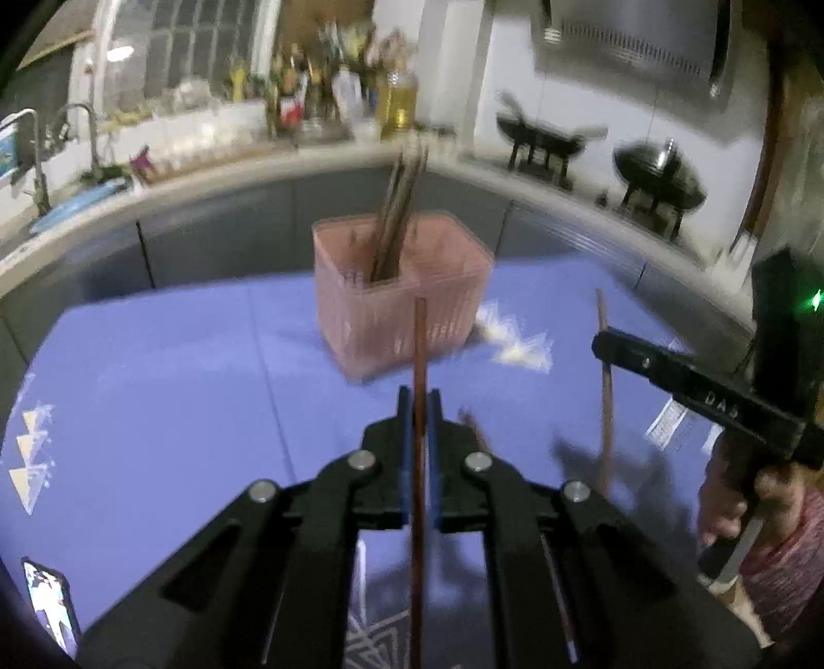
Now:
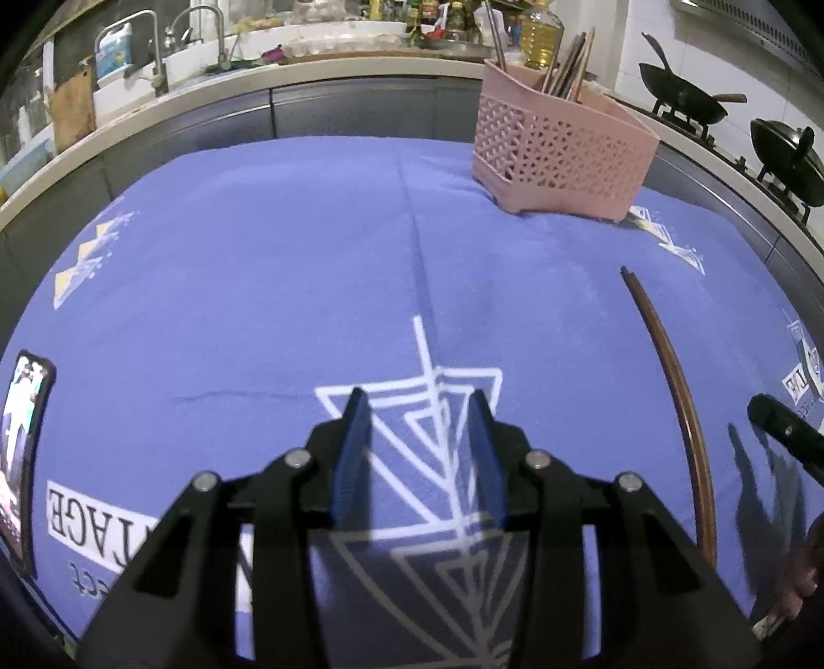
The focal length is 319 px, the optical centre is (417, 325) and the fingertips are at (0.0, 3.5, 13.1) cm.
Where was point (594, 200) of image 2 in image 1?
[432, 343]
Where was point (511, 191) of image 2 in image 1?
[352, 362]
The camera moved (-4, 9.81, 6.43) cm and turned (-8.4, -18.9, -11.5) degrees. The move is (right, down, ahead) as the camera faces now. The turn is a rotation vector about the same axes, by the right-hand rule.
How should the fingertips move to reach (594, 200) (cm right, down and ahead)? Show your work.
In image 1: (432, 343)
Lens distortion: too large to triangulate
Depth ~ 24.1 cm
Right of the camera ~ 16.1 cm
Down from the camera ~ -11.4 cm
From the fingertips = (right, down, depth) - fingertips = (16.1, -11.4, 24.1) - (0.0, 3.5, 13.1) = (16.1, -14.9, 11.0) cm
Would closing now pinch that exact spot? no
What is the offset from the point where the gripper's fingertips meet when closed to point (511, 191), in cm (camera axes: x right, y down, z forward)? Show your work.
In image 1: (352, 362)
Lens distortion: too large to triangulate
Depth ~ 22.6 cm
Right of the camera ~ 7.4 cm
Down from the camera ~ -10.6 cm
From the fingertips = (right, down, depth) - fingertips = (7.4, -10.6, 22.6) - (0.0, 3.5, 13.1) = (7.4, -14.1, 9.5) cm
Would closing now pinch that exact spot? no
